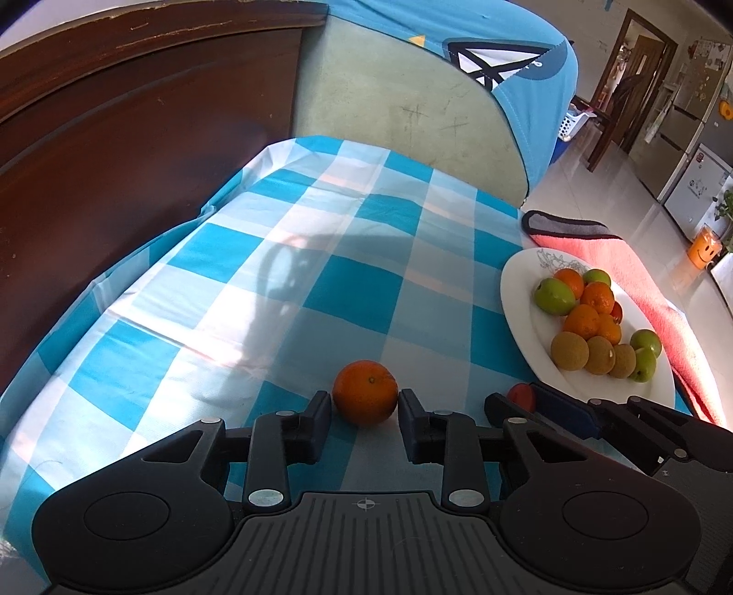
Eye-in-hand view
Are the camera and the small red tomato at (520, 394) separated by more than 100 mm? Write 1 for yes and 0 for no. 1
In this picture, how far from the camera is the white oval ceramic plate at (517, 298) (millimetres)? 247 mm
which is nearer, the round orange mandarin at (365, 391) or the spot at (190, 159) The round orange mandarin at (365, 391)
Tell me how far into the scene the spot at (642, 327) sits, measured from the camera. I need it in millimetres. 266 mm
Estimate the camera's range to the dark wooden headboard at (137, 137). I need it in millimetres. 159 mm
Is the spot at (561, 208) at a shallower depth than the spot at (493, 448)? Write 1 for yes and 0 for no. 0
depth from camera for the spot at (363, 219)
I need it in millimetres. 291 mm
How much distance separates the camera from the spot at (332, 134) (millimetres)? 386 mm
